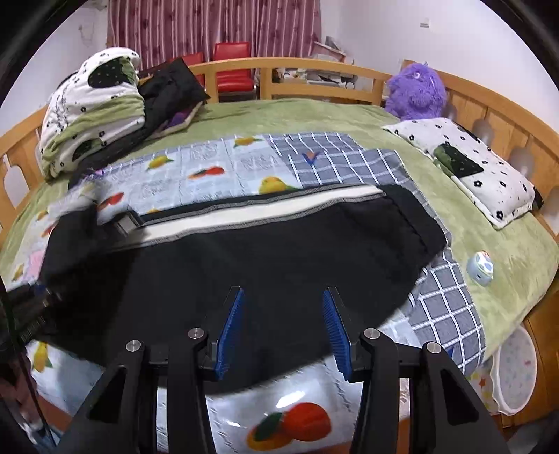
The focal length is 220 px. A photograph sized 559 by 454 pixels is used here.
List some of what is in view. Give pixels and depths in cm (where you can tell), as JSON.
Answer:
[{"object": "fruit-print sheet", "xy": [210, 168], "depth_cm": 45.2}, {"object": "wooden bed rail", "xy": [297, 70]}, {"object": "small round toy", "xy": [480, 267]}, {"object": "purple plush toy", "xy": [416, 91], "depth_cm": 71.4}, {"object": "spotted pillow", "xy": [468, 168]}]

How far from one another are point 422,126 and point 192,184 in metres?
0.878

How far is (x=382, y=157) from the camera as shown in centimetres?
43.4

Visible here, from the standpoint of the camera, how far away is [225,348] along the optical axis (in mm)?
72

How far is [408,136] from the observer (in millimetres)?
680

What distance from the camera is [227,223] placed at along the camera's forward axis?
30.9 cm

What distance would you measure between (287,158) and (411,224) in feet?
1.054

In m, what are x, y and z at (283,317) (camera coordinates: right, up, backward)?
(0.000, -0.083, -0.216)

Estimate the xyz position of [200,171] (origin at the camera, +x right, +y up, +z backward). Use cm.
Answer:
(-18.6, 14.8, -44.1)

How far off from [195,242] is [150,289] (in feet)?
0.301

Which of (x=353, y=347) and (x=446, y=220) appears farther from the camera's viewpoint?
(x=446, y=220)

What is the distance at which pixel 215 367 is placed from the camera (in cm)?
6.1

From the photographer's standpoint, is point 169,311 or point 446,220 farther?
point 446,220

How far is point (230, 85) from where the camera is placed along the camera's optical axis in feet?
4.606

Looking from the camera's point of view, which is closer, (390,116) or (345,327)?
(345,327)

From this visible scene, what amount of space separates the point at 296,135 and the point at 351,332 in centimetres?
61.9

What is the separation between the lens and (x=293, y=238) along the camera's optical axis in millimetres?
288

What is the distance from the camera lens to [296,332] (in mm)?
205
